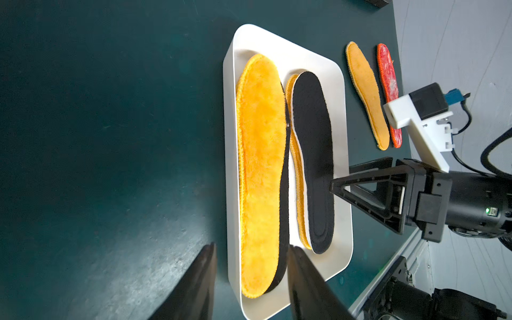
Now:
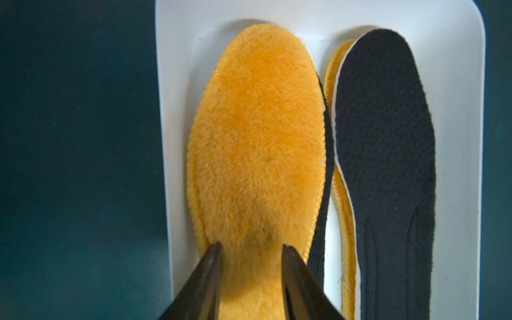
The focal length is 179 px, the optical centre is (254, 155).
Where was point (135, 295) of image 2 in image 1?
[93, 231]
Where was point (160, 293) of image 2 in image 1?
[117, 226]
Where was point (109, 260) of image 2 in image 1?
[62, 204]
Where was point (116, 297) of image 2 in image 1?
[73, 236]
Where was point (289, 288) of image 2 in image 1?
on the gripper
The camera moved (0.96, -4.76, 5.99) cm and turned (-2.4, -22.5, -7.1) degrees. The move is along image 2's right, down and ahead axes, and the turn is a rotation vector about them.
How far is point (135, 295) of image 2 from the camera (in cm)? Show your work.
Match in image 1: (93, 231)
Lens distortion: small, but non-square pixels can throw off triangulation
Depth ≈ 11.3 cm
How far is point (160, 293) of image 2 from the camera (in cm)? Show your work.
Match in image 1: (117, 226)
Lens distortion: small, but non-square pixels can throw off triangulation
Depth ≈ 11.6 cm
